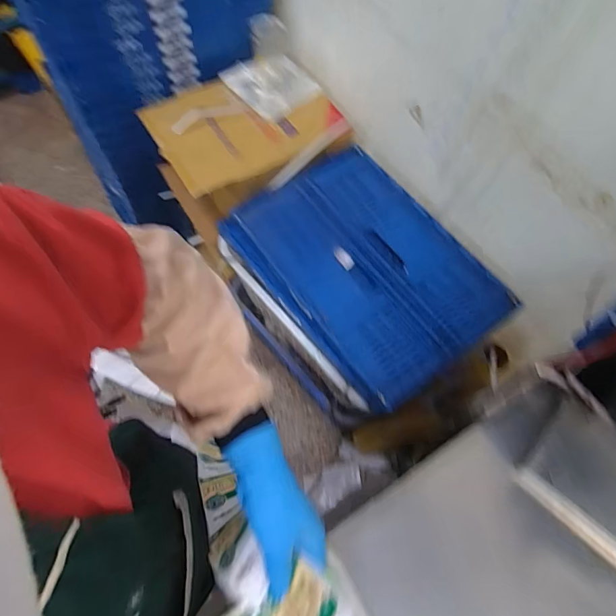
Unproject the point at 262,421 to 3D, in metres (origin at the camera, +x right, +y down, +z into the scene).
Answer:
(-0.044, 0.110, 0.385)

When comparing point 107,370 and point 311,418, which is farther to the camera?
point 311,418

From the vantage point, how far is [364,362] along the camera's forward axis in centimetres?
81.6

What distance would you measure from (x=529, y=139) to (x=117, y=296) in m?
0.750

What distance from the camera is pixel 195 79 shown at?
1128mm

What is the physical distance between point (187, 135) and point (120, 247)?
84.7 cm

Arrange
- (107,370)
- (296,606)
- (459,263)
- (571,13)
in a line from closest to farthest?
1. (296,606)
2. (571,13)
3. (459,263)
4. (107,370)

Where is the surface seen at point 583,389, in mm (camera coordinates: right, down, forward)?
(372, 111, 539)

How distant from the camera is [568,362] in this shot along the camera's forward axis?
0.562m

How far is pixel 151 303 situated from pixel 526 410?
0.554m

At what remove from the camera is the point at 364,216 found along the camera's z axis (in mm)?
979

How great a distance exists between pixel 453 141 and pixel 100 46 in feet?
2.807

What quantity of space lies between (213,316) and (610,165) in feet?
2.229

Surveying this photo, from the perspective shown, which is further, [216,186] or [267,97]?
[267,97]

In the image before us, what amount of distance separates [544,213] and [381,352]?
0.413 m

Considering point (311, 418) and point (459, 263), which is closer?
point (459, 263)

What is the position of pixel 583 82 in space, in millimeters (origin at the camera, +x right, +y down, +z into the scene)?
(428, -350, 618)

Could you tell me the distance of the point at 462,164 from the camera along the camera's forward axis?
2.848 feet

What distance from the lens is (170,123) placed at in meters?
1.032

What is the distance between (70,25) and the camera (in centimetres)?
90.3

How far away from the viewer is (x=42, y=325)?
0.762 feet

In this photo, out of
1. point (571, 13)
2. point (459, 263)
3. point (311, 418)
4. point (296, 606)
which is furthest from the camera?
point (311, 418)

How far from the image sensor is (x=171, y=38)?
1.023 metres
